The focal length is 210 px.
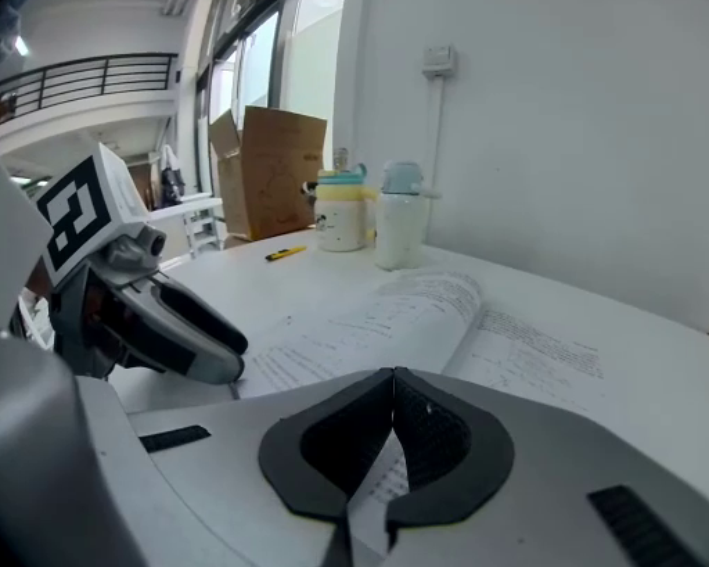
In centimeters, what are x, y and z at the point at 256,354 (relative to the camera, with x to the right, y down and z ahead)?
(-9.7, 6.9, 19.9)

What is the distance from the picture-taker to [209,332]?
0.619 ft

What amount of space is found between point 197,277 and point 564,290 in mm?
689

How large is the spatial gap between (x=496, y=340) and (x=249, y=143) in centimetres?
77.6

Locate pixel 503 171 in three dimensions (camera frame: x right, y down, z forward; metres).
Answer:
(0.345, -0.267, 0.376)

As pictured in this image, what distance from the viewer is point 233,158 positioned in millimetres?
587

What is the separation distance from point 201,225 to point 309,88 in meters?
2.490

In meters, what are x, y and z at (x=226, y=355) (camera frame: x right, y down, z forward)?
(-0.092, 0.051, 0.140)

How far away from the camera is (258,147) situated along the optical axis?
57.5 centimetres

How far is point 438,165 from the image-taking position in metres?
0.478

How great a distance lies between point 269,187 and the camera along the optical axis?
666 mm

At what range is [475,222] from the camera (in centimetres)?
47.0

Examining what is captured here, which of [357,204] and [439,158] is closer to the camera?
[357,204]

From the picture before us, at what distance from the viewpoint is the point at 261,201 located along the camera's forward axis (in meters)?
0.661

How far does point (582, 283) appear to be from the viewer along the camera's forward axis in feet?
1.072

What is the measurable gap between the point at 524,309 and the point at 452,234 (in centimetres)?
34.1

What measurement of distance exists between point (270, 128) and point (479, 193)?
2.179 ft

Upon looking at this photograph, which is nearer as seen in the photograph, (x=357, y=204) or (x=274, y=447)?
(x=274, y=447)

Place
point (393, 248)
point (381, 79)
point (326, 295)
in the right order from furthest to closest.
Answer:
point (381, 79), point (393, 248), point (326, 295)

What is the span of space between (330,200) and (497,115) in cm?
44.4

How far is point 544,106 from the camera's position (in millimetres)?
247

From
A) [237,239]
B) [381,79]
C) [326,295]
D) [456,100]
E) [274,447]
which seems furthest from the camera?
[237,239]

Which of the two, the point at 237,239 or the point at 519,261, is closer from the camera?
the point at 519,261
